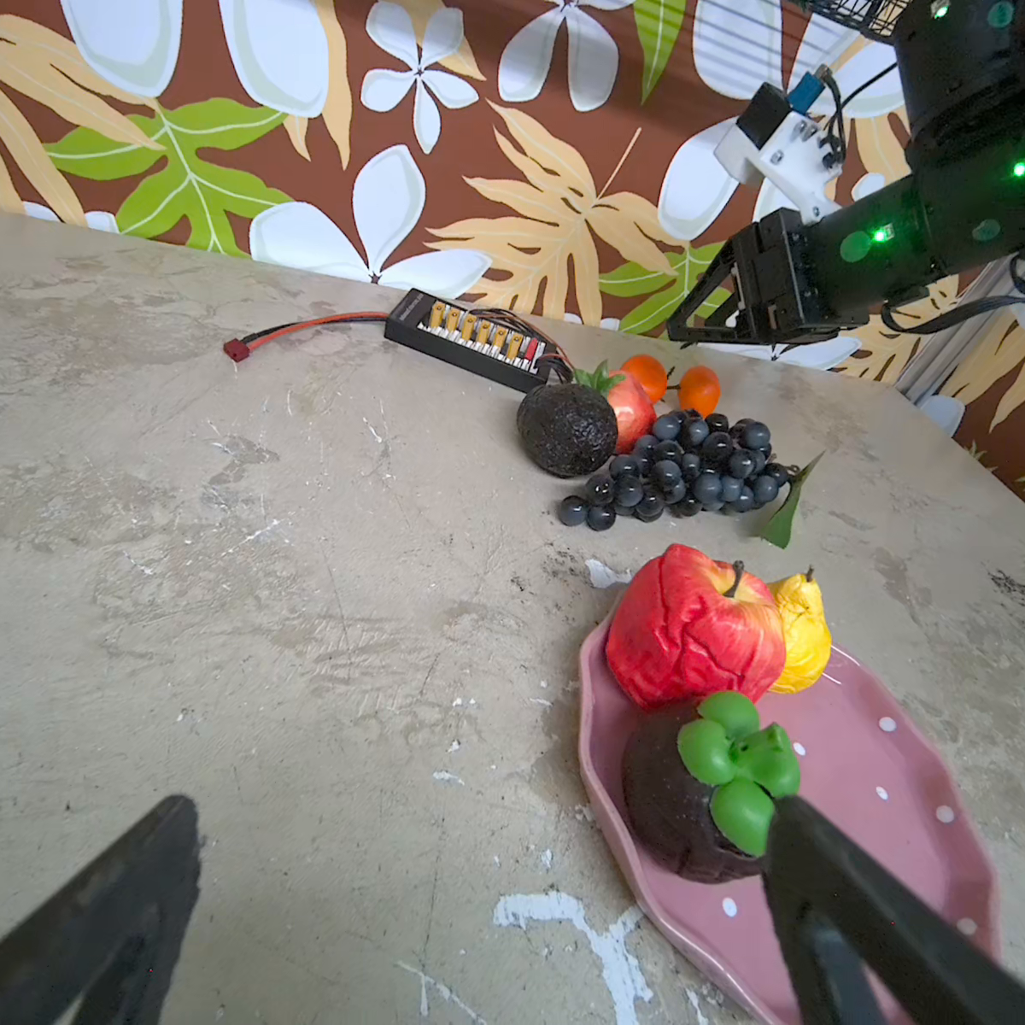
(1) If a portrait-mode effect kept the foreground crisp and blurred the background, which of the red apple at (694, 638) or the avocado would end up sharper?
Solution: the red apple
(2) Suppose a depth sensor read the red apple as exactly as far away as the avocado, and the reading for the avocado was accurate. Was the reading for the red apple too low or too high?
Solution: too high
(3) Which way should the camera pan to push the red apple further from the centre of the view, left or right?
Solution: left
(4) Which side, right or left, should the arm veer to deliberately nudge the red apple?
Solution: right
